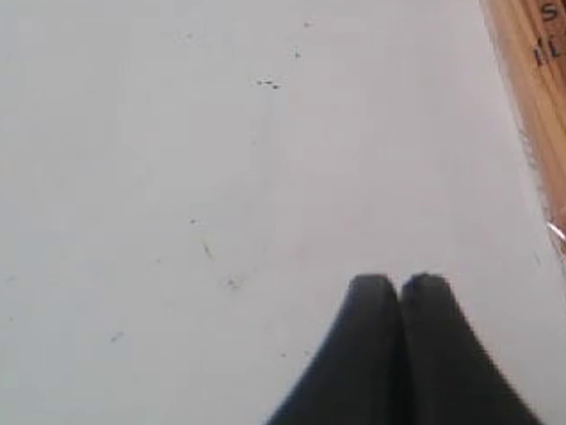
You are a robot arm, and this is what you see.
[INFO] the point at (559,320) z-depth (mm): 240
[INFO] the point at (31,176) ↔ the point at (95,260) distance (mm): 49
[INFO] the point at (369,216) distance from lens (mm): 276
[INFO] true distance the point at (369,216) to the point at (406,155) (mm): 26
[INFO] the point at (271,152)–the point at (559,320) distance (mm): 113
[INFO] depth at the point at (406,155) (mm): 286
